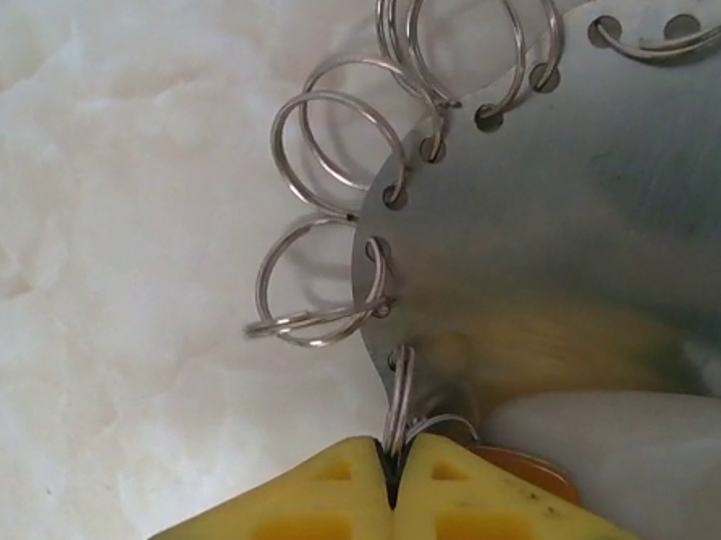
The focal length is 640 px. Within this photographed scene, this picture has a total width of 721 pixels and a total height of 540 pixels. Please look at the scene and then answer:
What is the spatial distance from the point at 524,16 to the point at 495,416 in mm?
61

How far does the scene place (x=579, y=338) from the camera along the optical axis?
9.3 centimetres

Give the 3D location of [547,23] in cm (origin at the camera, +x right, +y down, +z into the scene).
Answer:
(2.7, -3.6, 8.9)

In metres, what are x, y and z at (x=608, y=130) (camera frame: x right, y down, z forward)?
(0.034, -0.019, 0.085)

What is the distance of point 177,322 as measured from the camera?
127 millimetres

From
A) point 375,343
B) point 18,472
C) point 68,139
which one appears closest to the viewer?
point 375,343

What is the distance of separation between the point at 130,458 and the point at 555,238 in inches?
3.90

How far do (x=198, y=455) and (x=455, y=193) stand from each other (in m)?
0.075

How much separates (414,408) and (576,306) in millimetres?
31

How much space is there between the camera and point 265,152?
0.113m

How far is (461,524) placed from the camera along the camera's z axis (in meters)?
0.072

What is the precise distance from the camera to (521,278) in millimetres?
94

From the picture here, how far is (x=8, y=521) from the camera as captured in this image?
0.513 ft

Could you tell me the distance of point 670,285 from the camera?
86 mm

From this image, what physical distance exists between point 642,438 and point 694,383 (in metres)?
0.011

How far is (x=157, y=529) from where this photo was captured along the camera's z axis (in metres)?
0.137

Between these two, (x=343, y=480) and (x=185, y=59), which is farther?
(x=185, y=59)

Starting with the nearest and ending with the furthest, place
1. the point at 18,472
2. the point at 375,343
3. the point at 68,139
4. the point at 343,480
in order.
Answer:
the point at 343,480, the point at 375,343, the point at 68,139, the point at 18,472

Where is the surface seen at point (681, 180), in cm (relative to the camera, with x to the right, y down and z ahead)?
(4.3, -1.2, 8.3)

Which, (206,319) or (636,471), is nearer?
(636,471)

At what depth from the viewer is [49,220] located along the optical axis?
5.39 inches

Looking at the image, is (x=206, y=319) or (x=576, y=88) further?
(x=206, y=319)

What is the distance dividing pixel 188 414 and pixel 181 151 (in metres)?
0.051
